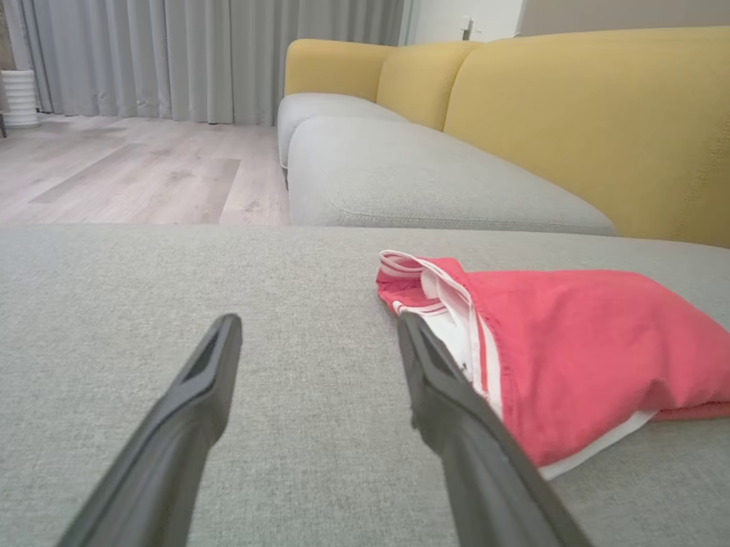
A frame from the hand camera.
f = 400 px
Q: From the camera, how far is the surface at (210,19)? Tell me briefly.
A: Its depth is about 3.03 meters.
Q: What's the depth of the surface at (380,336) in this frame? Tell me briefly.
A: Looks like 0.27 meters.
Q: Quick one: the surface at (510,61) or the surface at (29,168), which is farther out from the camera? Tell me briefly.
A: The surface at (29,168) is deeper.
Q: What is the direct line distance between the surface at (210,19) and the surface at (552,276)? Tell me briefly.
A: Somewhere around 3.62 meters.
